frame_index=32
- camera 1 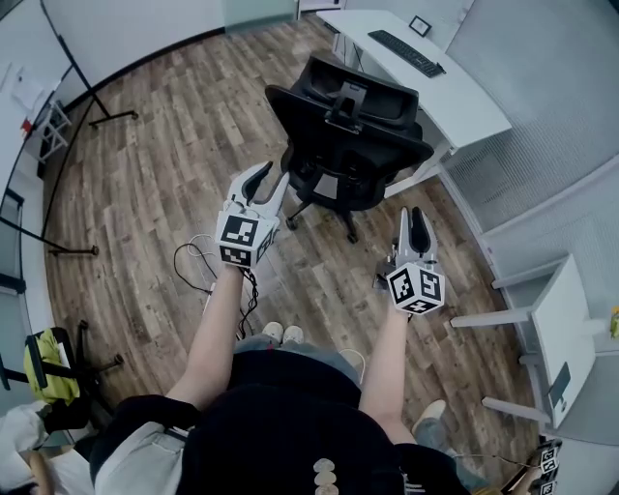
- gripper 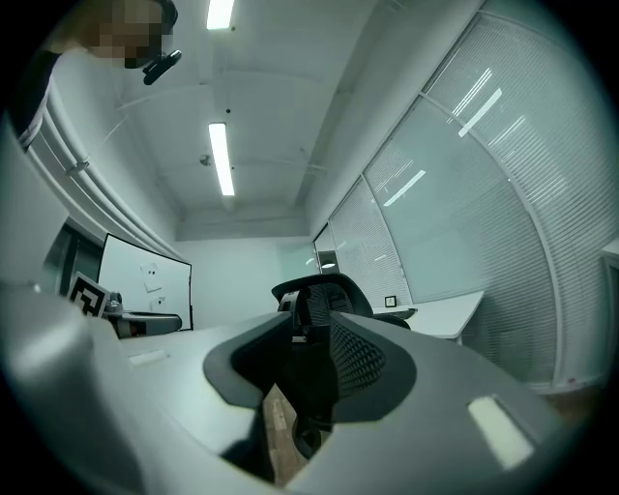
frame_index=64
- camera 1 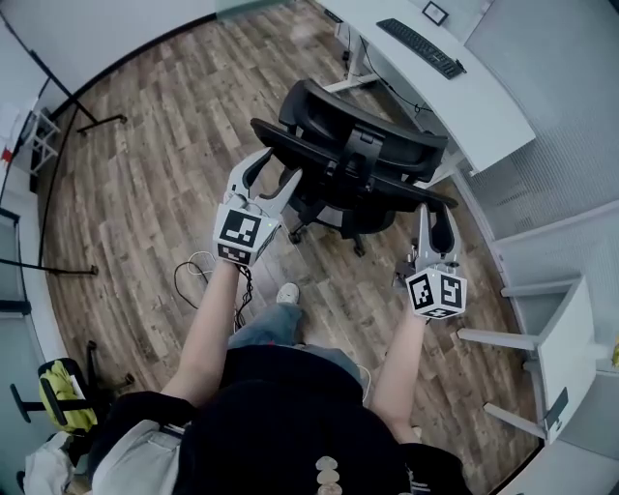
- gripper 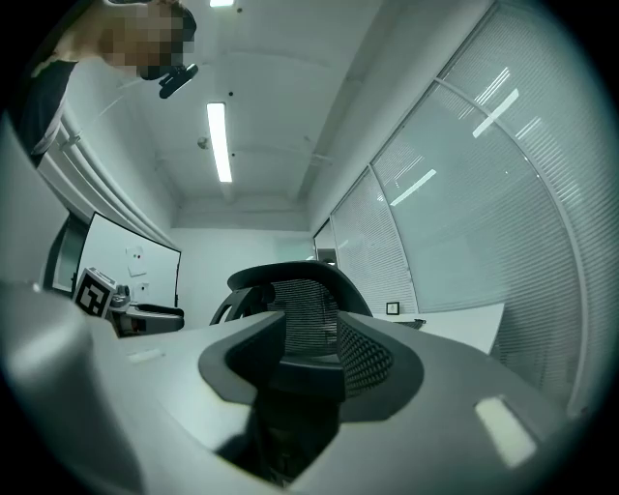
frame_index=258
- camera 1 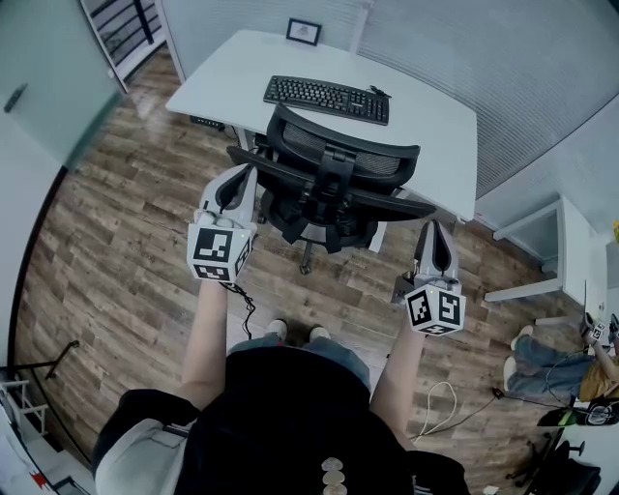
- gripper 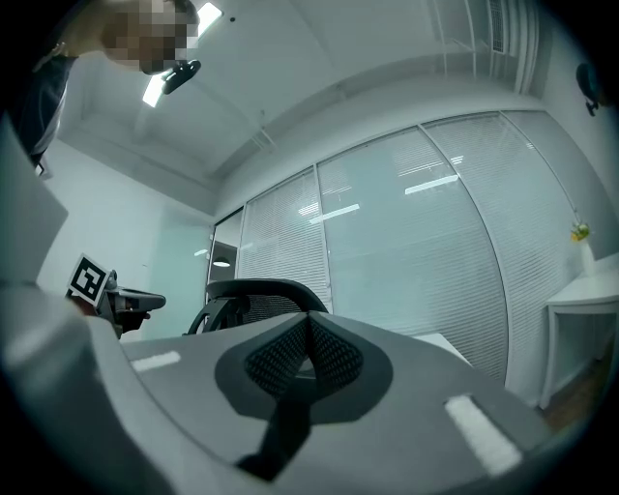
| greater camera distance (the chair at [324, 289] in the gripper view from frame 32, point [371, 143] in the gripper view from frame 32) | Point [371, 143] in the gripper view from frame 32. |
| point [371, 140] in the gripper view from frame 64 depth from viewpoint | 1.39 meters. |
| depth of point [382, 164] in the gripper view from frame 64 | 1.30 meters. |
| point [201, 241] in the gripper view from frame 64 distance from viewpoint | 2.60 meters. |
